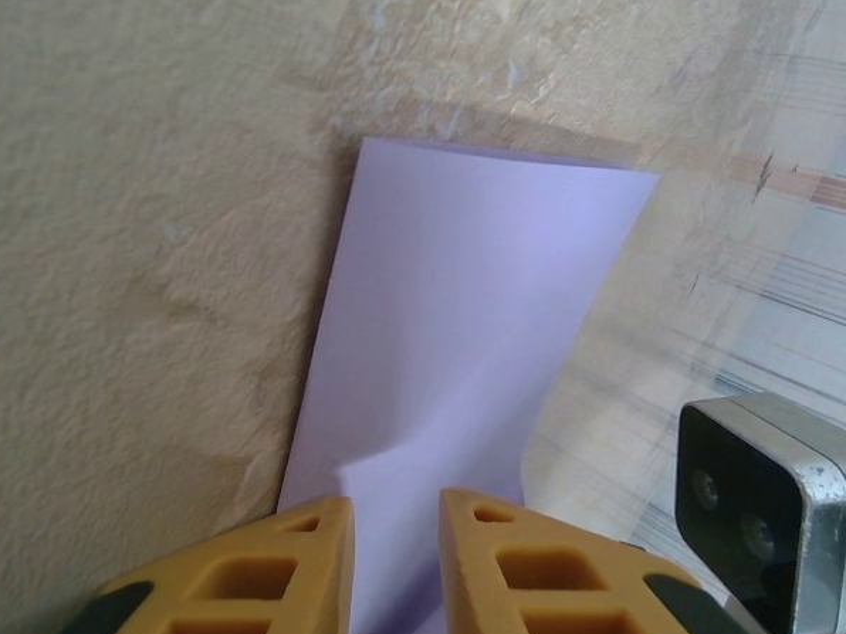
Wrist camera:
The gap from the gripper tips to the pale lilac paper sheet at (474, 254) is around 4.6cm.
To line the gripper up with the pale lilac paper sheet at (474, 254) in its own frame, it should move 1.3cm to the right and 4.2cm up.
